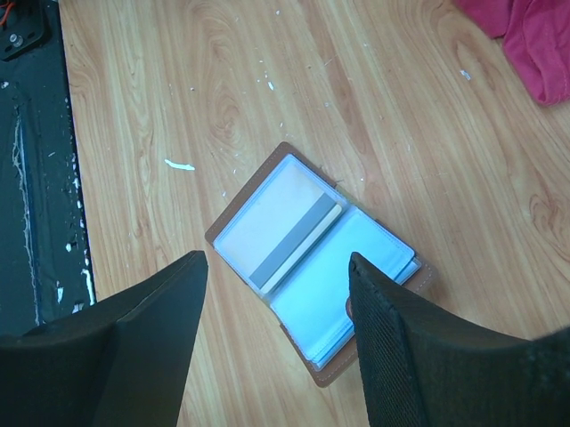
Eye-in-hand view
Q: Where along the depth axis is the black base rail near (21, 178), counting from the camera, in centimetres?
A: 39.7 centimetres.
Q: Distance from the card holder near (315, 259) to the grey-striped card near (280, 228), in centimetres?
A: 3.6 centimetres.
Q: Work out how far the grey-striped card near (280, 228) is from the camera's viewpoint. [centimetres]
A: 28.7 centimetres.
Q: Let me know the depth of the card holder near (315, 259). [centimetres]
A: 27.3 centimetres.
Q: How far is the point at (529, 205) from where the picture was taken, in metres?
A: 0.246 metres.
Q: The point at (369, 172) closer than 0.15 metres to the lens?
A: No.
